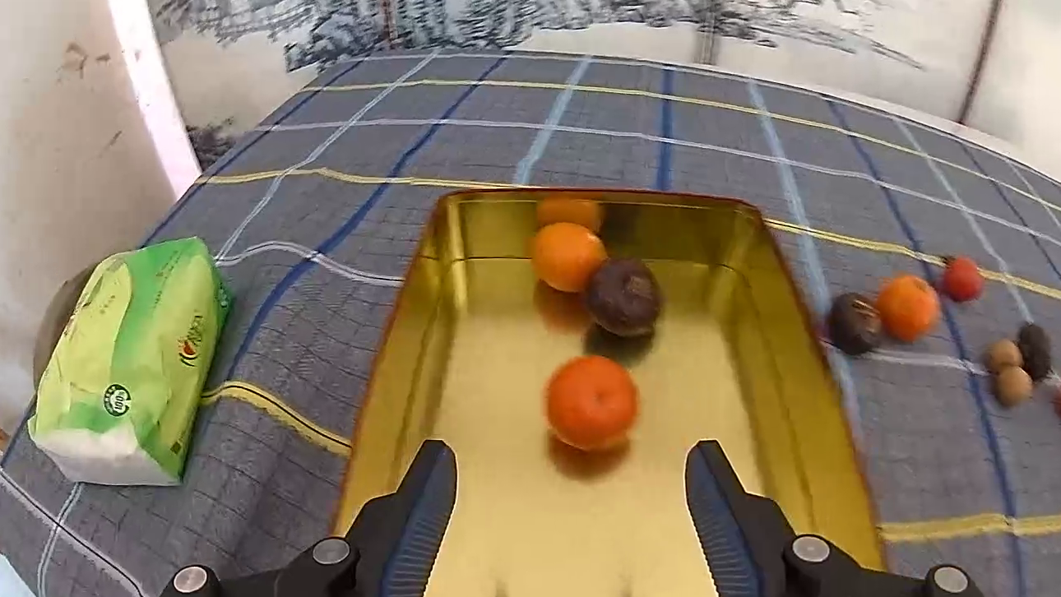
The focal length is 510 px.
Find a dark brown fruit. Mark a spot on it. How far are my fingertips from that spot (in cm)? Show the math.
Where the fingertips would meet: at (572, 454), depth ≈ 13.1 cm
Dark brown fruit: at (623, 295), depth ≈ 24.1 cm
Ahead = object depth - fingertip depth = 24.1 - 13.1 = 11.0 cm
Right of the fingertips ≈ 2.4 cm
Down from the fingertips ≈ -4.8 cm
Distance = √(ahead² + right² + down²) = √(11.0² + 2.4² + (-4.8)²) = 12.2 cm
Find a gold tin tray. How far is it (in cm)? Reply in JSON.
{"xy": [568, 596], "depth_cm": 17.0}
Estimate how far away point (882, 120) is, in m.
0.517
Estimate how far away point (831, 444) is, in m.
0.172
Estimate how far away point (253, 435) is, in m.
0.184
